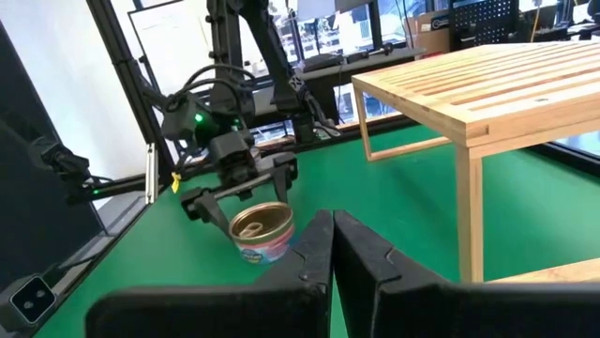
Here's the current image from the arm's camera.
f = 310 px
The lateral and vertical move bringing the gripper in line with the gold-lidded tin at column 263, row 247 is 6.1 centimeters to the left and 16.3 centimeters down.
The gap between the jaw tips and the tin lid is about 31.6 centimeters.
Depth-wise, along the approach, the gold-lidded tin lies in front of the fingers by 22.0 centimeters.
